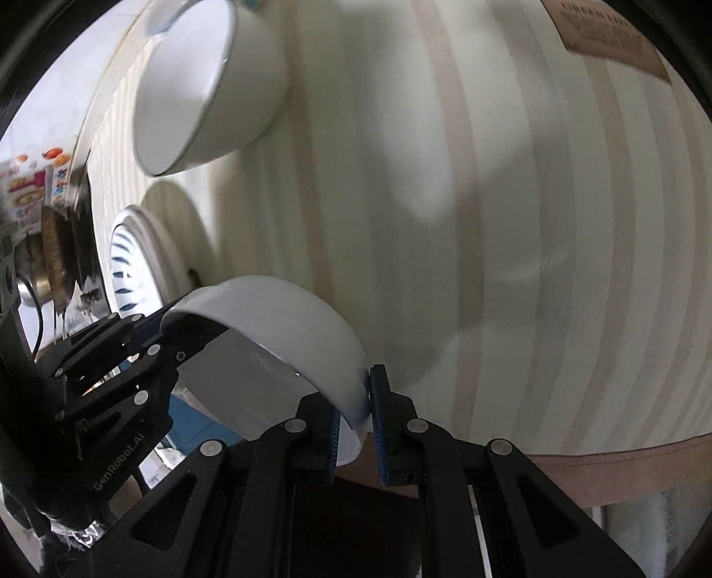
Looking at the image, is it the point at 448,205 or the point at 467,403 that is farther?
the point at 467,403

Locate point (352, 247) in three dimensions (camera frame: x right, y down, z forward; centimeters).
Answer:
(-0.1, -2.9, 14.7)

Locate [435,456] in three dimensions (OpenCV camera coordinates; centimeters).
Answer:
(2.2, 4.1, 6.2)

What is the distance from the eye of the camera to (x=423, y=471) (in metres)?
0.062

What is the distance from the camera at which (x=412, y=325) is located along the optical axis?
147mm

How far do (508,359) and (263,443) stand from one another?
0.124 metres

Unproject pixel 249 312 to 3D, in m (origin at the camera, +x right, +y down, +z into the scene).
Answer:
(-0.037, 0.004, 0.093)

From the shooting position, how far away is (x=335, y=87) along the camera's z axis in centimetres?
11.6

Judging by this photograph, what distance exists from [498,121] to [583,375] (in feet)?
0.450

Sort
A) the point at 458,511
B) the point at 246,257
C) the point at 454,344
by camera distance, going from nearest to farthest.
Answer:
1. the point at 458,511
2. the point at 454,344
3. the point at 246,257

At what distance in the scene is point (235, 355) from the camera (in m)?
0.169

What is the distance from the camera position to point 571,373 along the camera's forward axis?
0.111m

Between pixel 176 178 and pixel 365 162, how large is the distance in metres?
0.191

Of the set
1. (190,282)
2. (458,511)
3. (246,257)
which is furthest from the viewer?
(190,282)

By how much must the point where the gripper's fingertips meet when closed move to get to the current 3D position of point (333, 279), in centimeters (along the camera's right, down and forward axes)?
(-1.3, -4.9, 3.1)

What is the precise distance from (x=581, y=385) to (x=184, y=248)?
32.6 centimetres

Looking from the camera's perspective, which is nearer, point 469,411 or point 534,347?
point 534,347

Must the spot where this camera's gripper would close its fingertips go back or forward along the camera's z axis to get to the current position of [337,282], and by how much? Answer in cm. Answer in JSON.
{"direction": "forward", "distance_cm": 3.0}

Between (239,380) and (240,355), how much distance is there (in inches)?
0.68

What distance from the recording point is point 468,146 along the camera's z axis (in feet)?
0.336

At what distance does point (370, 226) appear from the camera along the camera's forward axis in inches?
5.45

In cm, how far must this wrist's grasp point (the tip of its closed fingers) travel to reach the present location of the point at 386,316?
4.1

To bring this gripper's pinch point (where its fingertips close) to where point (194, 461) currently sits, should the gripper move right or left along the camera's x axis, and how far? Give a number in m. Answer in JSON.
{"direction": "left", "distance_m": 0.044}

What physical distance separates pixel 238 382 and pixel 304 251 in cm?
9.8

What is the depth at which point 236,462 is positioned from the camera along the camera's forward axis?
64 mm

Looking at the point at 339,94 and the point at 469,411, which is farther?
the point at 469,411

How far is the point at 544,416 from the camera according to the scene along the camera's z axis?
4.97 inches
